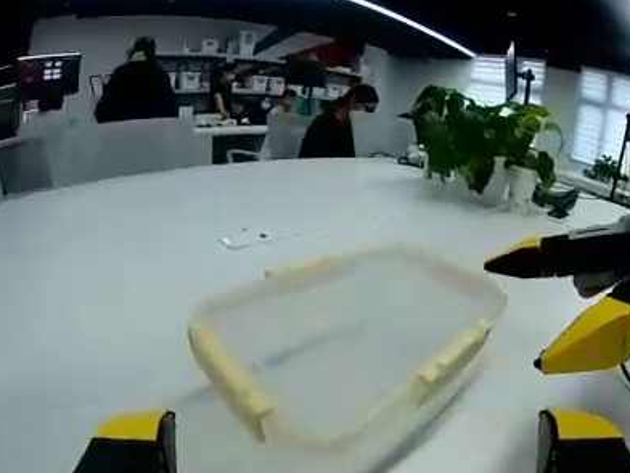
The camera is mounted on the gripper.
How far is the latch near (449, 362) from where the picture was taken?
0.13 metres
Looking at this photo, what's the depth of pixel (188, 52)?
4.63 metres
delta depth pixel (539, 92) vs pixel (339, 312)?
3.96 metres
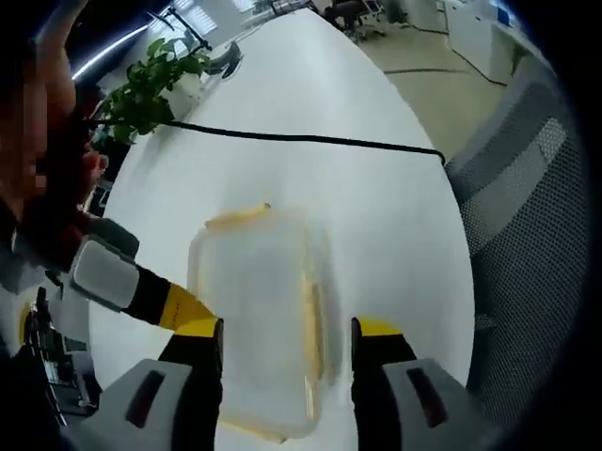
How far is the white table near (310, 178) from where the picture was taken?
0.22 metres
Looking at this photo, what's the depth of pixel (294, 364)?
0.16 metres
delta depth the yellow latch near (235, 217) vs pixel (282, 313)?
0.06 metres
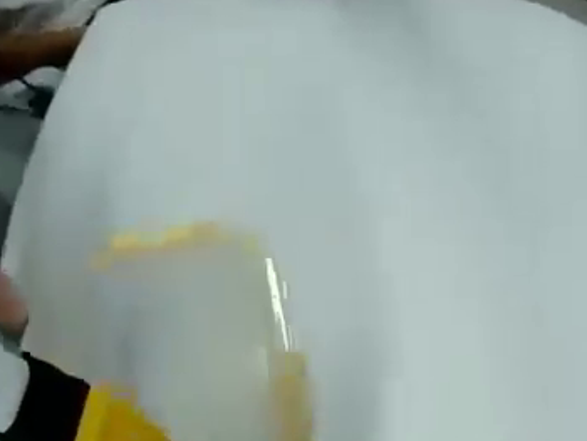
How far is pixel (66, 161) from where the picture was taken?
0.27 metres
Looking at this photo, what's the depth of pixel (299, 294)?
0.21 metres
